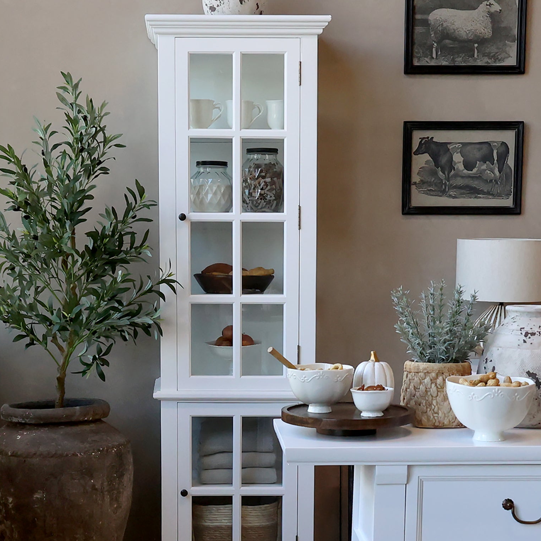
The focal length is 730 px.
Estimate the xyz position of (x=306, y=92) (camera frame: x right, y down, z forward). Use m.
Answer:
(0.13, -0.63, 2.58)

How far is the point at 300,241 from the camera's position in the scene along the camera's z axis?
261cm

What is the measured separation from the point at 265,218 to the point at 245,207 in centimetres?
8

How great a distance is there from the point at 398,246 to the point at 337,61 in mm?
779

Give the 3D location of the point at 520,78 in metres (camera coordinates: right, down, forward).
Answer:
(1.01, -0.77, 2.95)

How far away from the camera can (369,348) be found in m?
2.96

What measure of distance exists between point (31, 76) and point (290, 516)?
195 cm

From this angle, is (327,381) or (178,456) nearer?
(327,381)

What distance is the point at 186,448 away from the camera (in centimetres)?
264

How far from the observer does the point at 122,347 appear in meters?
2.93

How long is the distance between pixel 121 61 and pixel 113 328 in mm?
1071

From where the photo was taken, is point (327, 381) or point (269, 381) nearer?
point (327, 381)

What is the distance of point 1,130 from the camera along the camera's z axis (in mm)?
2867

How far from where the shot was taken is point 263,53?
257 centimetres

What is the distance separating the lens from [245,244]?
2616mm

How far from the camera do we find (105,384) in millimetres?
2930

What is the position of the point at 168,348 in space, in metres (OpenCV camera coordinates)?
(-0.36, 0.28, 2.60)

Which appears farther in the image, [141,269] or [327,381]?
[141,269]

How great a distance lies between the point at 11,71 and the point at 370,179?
148 cm

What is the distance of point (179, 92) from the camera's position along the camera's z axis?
8.39 ft

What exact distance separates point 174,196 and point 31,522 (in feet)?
3.91
